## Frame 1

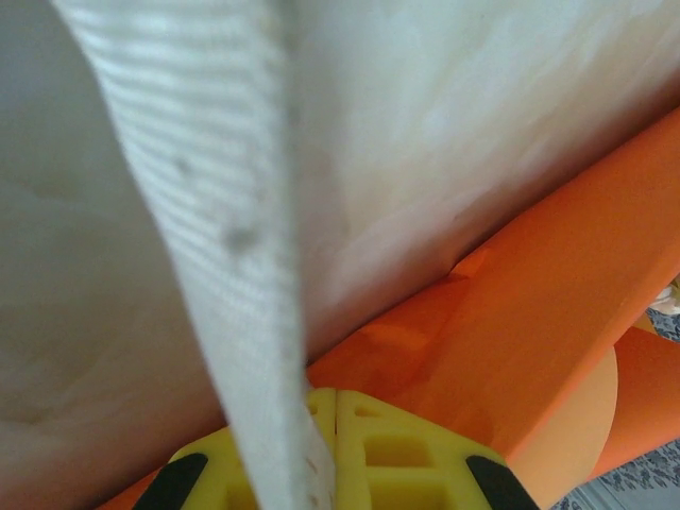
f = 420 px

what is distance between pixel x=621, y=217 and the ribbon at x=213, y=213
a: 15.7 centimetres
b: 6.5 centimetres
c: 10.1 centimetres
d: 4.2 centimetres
c

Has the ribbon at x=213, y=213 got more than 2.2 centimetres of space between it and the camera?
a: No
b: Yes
b

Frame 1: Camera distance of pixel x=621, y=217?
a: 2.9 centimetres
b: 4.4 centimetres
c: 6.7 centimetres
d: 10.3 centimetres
d

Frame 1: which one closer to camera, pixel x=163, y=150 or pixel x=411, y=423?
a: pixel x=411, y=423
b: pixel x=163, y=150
b

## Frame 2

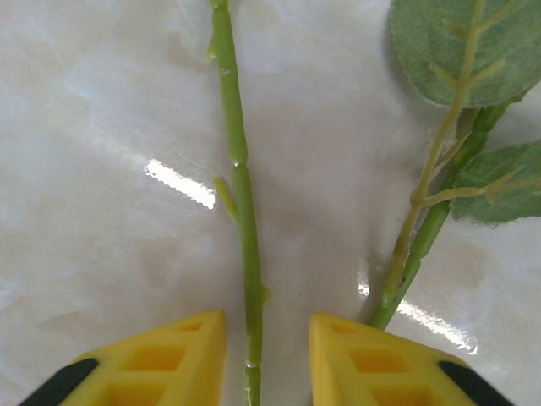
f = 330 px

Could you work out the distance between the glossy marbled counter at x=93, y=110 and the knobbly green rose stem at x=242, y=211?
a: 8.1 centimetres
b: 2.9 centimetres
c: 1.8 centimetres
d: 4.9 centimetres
d

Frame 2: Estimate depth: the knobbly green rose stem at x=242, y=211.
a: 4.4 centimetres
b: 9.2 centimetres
b

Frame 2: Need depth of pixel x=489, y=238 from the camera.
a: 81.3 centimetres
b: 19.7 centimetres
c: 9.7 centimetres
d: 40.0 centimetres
c

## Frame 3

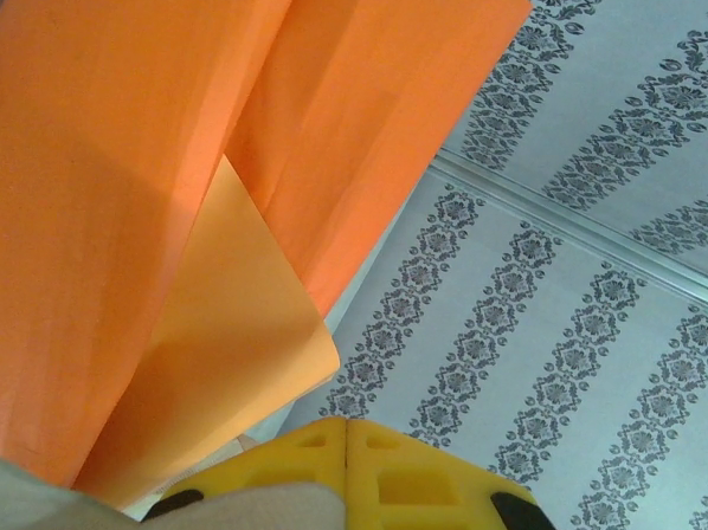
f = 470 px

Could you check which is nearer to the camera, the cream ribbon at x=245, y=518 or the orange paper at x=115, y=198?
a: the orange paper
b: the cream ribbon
b

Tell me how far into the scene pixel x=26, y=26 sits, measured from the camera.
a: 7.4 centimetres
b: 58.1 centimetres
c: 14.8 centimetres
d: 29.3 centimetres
a

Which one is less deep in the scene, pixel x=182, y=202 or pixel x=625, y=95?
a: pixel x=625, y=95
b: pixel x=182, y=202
b

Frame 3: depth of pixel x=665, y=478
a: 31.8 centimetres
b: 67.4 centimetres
b

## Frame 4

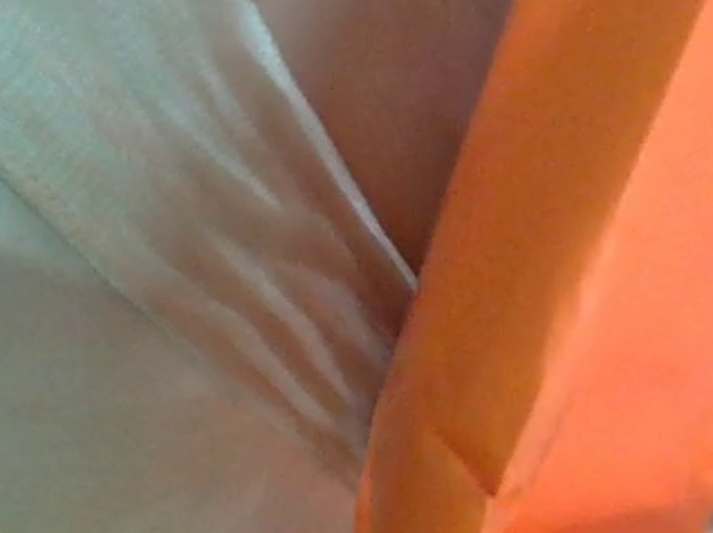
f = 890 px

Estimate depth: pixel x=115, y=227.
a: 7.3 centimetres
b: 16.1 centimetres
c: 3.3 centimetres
a

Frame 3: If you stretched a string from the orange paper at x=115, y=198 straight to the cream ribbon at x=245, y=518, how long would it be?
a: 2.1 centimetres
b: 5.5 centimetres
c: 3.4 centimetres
b

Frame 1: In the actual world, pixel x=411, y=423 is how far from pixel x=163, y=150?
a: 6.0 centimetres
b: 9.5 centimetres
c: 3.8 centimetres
a

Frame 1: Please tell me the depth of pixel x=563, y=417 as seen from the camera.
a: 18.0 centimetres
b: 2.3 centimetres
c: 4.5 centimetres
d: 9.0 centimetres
d

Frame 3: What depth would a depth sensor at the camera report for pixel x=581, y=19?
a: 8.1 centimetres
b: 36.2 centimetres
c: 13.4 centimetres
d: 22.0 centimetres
b

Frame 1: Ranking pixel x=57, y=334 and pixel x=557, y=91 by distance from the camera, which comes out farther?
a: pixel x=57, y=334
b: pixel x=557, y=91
b

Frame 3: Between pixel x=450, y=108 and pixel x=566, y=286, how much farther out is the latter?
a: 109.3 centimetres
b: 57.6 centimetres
b

